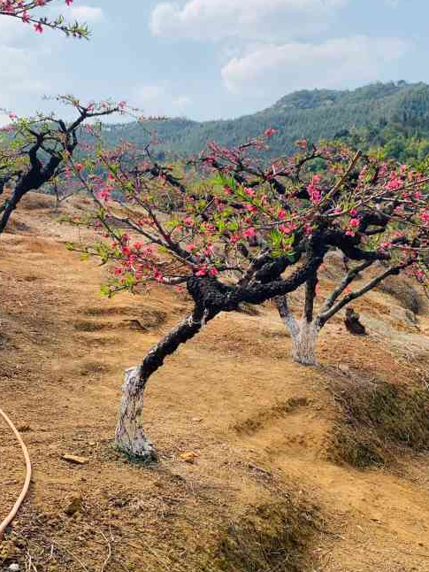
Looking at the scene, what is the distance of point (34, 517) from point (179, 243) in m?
3.06

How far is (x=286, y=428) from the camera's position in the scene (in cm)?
797

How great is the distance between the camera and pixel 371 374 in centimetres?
1032

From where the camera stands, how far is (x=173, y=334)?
5.56 meters

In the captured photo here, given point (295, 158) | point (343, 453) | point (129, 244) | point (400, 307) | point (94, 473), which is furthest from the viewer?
point (400, 307)

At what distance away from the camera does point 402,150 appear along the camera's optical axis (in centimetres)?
6258

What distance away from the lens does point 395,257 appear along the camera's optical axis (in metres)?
10.5

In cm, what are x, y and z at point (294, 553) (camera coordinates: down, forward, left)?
(251, 518, -76)

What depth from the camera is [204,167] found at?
11701mm

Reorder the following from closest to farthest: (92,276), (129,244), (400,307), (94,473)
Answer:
(94,473), (129,244), (92,276), (400,307)

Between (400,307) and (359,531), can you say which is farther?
(400,307)

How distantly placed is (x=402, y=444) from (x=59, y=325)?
20.7ft

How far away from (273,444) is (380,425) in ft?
8.61

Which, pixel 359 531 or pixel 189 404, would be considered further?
pixel 189 404

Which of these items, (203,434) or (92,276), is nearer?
(203,434)

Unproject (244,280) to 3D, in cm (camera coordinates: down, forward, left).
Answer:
(-6, 575, -31)

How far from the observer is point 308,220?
589 cm

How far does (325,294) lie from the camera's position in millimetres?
19523

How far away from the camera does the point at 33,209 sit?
27.9 m

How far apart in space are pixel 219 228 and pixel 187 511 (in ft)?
7.98

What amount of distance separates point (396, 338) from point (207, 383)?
6188 millimetres

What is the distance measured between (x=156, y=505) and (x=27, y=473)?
1067 millimetres

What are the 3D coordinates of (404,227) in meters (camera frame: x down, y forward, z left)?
(-1.17, 10.92, -3.76)
